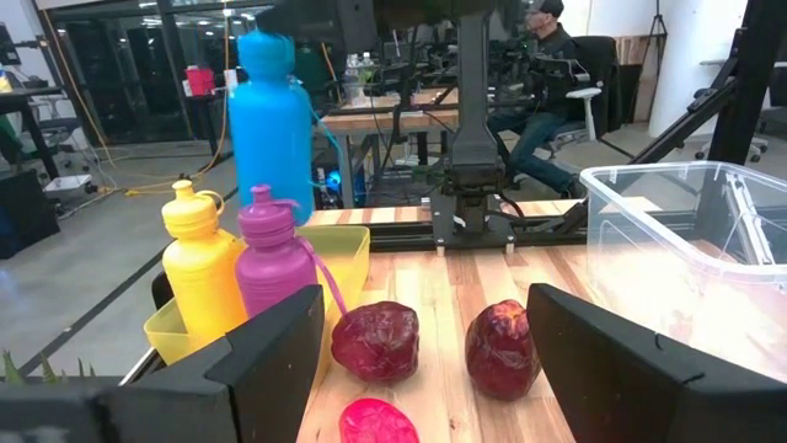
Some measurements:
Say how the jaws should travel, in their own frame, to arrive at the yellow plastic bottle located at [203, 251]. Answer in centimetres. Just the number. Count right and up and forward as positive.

(-19.4, -9.7, 24.9)

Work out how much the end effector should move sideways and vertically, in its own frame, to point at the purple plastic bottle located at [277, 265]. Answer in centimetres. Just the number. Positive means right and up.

(-11.5, -9.7)

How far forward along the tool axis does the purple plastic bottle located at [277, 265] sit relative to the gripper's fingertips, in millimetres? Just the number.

220

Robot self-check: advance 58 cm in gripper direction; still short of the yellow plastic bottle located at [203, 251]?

No

